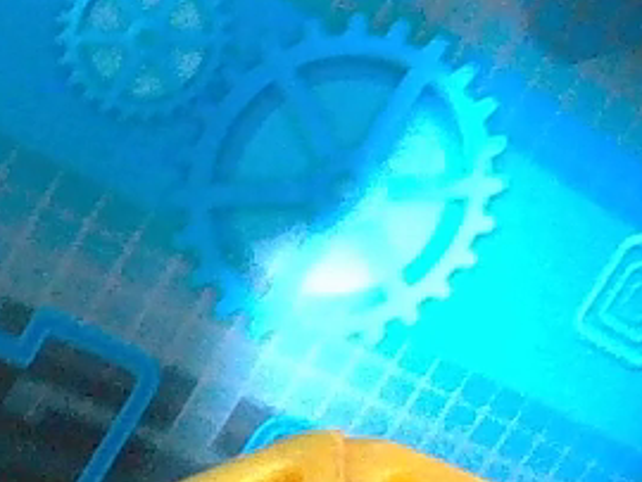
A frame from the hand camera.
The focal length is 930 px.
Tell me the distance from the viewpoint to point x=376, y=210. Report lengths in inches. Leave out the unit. 30.5
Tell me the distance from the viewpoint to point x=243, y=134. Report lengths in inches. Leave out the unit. 28.2
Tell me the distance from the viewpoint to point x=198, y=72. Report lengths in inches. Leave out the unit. 27.1
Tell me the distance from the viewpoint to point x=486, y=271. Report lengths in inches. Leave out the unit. 32.7
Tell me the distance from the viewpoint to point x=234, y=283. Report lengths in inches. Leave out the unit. 30.0
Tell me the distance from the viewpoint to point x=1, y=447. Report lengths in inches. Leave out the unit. 29.6
